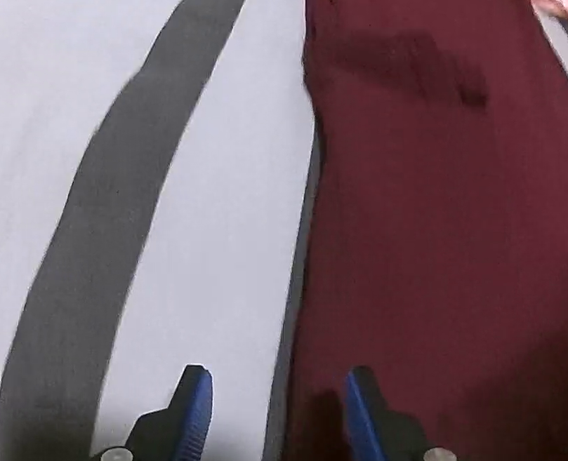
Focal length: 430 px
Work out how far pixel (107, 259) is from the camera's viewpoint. Maybe 5.0 inches.
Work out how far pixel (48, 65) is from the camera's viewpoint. Maybe 6.3 inches.
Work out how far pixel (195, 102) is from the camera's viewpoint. Maybe 6.6 inches.
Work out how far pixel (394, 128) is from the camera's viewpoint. Maybe 7.4 inches.
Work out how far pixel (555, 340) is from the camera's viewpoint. Maybe 6.2 inches.
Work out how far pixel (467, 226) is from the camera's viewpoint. Maybe 6.8 inches.
